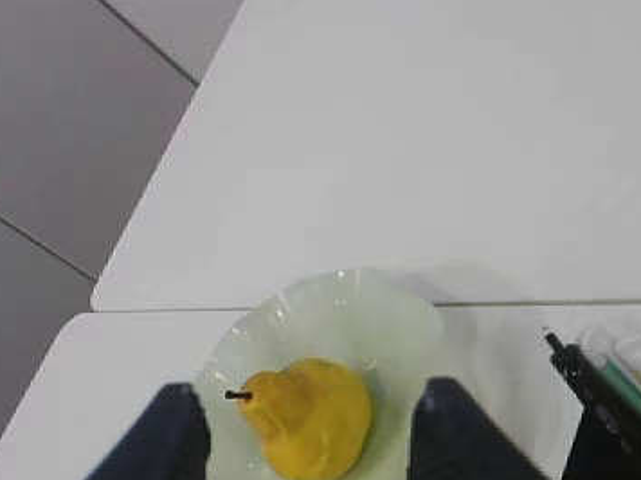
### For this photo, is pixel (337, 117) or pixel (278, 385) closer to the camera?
pixel (278, 385)

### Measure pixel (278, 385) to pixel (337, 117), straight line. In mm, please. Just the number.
351

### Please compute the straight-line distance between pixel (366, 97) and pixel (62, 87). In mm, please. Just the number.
828

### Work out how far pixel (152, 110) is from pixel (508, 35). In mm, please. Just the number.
992

